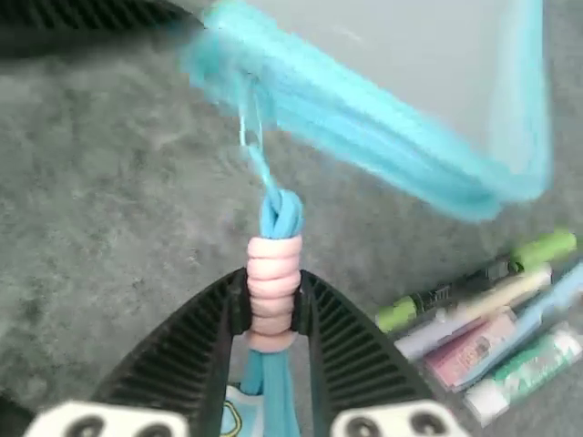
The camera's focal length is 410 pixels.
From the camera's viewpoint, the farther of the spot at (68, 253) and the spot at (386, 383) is the spot at (68, 253).
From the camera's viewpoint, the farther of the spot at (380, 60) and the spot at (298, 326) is the spot at (380, 60).
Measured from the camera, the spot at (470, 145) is 255 millimeters away.
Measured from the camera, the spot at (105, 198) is 225 millimeters away.
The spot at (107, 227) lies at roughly 228 millimeters from the camera.
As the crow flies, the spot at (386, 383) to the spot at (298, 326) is 42 millimeters.
